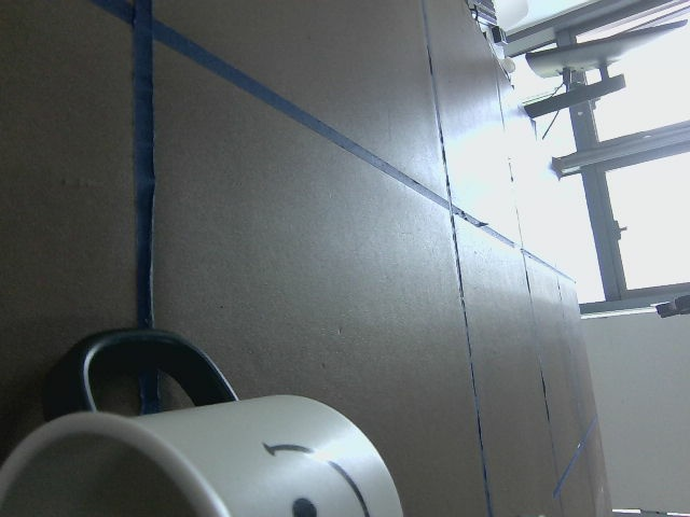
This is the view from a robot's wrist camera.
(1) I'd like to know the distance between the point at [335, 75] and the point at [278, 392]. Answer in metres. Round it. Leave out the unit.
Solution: 0.23
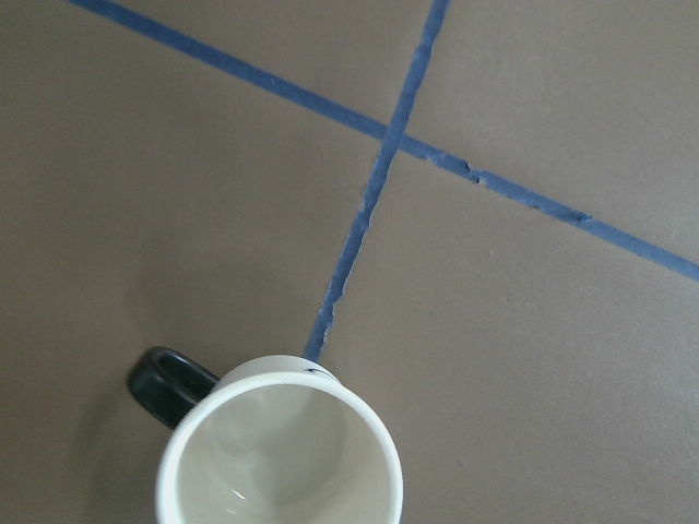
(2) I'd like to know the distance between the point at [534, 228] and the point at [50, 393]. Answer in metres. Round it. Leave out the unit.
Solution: 0.29
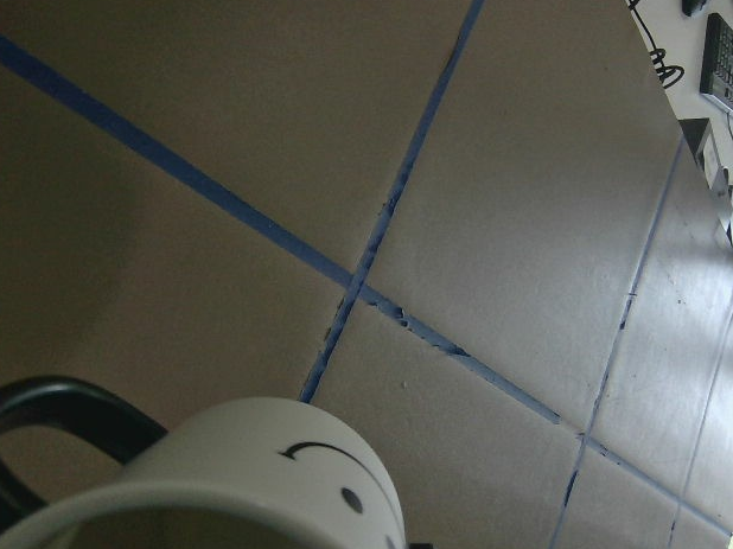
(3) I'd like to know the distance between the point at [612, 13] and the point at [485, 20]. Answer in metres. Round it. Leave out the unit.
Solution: 0.20
